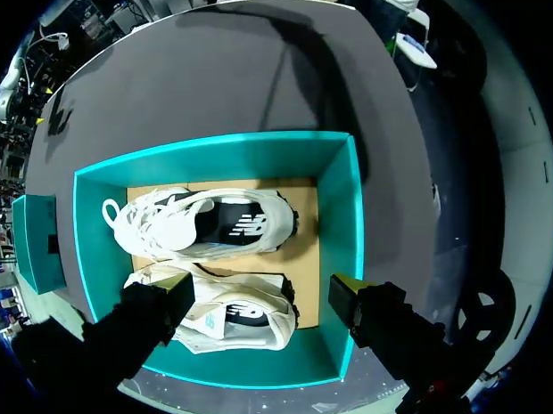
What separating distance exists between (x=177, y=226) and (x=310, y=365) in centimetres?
25.2

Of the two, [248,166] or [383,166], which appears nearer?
[248,166]

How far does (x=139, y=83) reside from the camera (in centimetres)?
29.7

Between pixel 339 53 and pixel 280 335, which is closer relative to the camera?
pixel 280 335

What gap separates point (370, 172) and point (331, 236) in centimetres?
15.7

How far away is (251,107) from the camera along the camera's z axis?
0.30 metres

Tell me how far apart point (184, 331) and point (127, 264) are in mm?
187

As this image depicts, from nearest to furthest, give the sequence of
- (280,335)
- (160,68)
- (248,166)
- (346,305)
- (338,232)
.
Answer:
(346,305) → (280,335) → (338,232) → (248,166) → (160,68)

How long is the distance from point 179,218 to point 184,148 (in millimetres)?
72

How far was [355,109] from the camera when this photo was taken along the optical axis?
0.31 metres

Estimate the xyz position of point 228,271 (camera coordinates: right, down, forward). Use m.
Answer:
(-0.077, 0.106, 0.289)

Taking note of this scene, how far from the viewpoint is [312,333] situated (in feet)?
0.89

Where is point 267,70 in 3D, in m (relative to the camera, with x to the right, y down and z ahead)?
(-0.016, -0.274, 0.307)

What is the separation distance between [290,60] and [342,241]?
36.7 cm

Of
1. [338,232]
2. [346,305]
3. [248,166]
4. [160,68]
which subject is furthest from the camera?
[160,68]

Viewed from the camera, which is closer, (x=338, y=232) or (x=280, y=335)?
(x=280, y=335)

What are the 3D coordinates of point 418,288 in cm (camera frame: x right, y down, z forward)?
(32.2, 18.0, 30.6)

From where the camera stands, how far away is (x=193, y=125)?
11.77 inches

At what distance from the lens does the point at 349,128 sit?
12.17 inches

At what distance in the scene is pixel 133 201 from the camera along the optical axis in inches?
8.94

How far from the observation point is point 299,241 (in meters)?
0.30

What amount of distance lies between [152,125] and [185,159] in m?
0.21

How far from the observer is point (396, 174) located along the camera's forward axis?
1.017 ft
